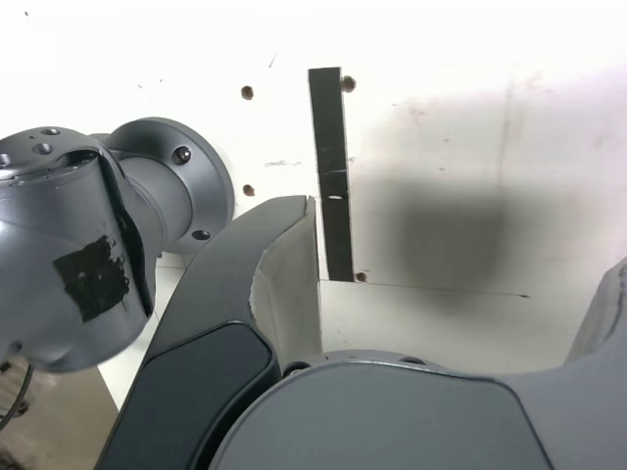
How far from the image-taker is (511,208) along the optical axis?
233mm

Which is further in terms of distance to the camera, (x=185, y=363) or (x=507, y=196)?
(x=507, y=196)

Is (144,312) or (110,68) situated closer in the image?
(144,312)

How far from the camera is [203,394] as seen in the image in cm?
6.3

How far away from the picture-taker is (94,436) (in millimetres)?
2100

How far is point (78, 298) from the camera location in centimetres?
18.1

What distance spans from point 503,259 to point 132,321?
23.1cm

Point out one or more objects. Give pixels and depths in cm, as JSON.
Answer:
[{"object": "narrow black strip", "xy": [332, 166], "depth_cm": 24.9}]

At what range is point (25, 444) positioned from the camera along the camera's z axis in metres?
2.369

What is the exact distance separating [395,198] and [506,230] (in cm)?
7.3

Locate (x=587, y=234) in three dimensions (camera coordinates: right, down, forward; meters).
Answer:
(0.167, -0.001, 0.229)

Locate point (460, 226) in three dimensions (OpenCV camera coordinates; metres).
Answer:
(0.097, -0.006, 0.246)

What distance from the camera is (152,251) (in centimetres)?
22.6

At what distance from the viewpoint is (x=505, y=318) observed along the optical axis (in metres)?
0.271

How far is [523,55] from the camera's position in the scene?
0.194 m

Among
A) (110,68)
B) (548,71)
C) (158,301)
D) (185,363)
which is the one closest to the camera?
(185,363)

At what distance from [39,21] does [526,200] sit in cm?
33.3

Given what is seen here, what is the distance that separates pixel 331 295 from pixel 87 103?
0.748ft
